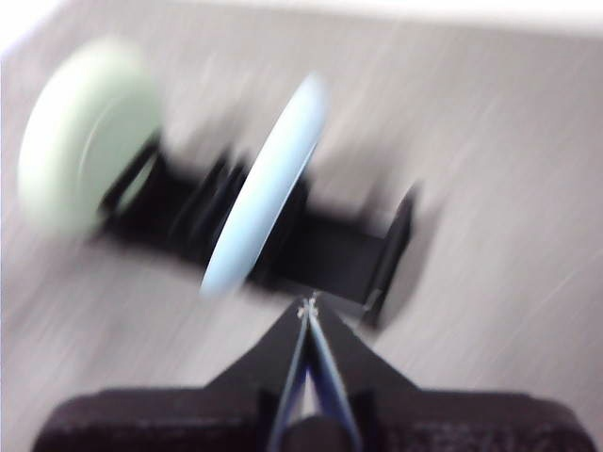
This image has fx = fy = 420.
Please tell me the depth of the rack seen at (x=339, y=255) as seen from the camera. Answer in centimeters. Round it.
Close to 45 cm.

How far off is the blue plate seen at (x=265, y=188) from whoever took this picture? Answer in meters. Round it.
It's about 0.29 m away.

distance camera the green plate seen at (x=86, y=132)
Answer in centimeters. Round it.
It's roughly 39 cm from the lens.

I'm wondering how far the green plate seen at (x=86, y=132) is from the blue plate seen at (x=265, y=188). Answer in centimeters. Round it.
I get 21 cm.

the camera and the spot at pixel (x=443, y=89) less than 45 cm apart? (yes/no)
no

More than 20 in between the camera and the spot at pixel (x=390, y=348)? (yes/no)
no

